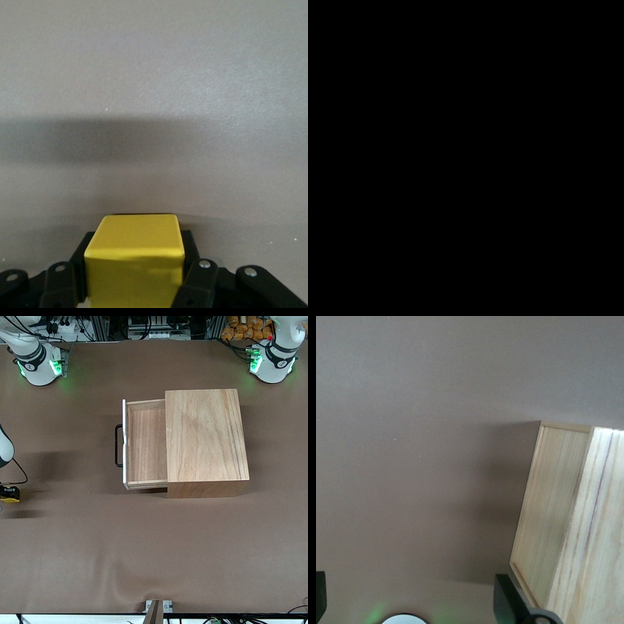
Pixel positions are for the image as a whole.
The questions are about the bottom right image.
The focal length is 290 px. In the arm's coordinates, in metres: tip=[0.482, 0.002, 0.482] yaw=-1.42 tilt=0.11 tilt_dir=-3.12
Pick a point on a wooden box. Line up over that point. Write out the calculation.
Wooden box: pixel (604, 532)
Going straight down, the gripper lands at: (426, 466)
Error right in the picture ≈ 0.282 m
Error up in the picture ≈ -0.079 m
Picture right, in the arm's axes = (cos(yaw), sin(yaw)) = (cos(-1.42), sin(-1.42)) = (0.150, -0.989)
Picture up, in the arm's axes = (-sin(yaw), cos(yaw)) = (0.989, 0.150)
Move = error right × picture right + error up × picture up = 0.282 × (0.150, -0.989) + (-0.079) × (0.989, 0.150) = (-0.036, -0.291) m
Goal = tip + move = (0.482, 0.002) + (-0.036, -0.291) = (0.446, -0.289) m
Distance to move = √((-0.036)² + (-0.291)²) = 0.293 m
Lined up already (within 0.02 m)? 0.293 ≥ 0.02, so no
